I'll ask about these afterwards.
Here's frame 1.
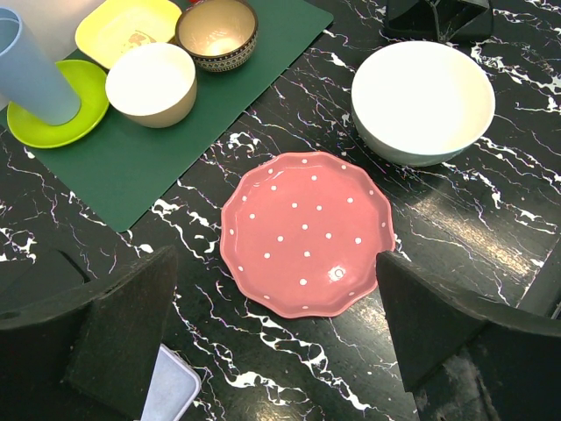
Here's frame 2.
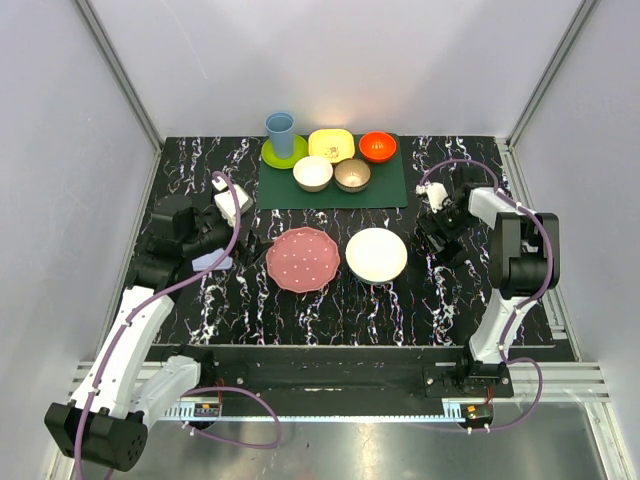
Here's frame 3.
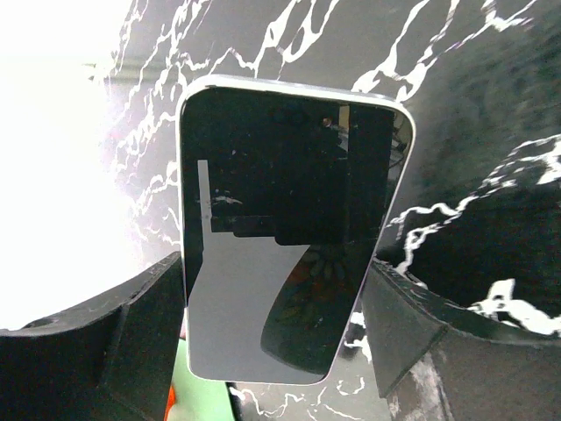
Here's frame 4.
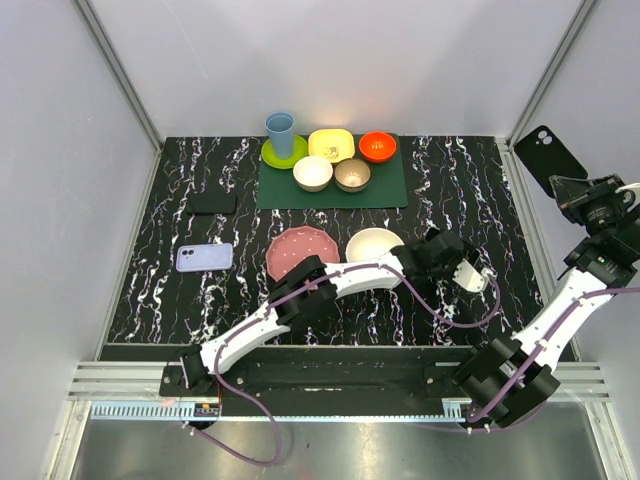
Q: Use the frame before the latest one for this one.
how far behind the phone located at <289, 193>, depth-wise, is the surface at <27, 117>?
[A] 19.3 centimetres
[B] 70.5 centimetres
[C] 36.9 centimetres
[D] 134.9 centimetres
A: [C]
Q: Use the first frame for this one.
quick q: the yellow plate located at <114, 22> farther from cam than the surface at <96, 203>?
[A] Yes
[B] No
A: [A]
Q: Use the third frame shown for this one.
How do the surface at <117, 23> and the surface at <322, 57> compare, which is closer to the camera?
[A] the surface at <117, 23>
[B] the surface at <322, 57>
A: [B]
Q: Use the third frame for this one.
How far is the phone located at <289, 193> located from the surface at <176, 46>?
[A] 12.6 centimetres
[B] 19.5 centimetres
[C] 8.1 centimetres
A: [B]
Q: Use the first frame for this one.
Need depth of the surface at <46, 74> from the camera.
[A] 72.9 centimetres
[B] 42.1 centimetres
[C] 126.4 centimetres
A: [B]
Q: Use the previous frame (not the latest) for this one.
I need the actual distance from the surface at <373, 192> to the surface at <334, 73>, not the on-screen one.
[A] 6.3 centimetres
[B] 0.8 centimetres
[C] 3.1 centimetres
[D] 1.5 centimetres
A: [A]
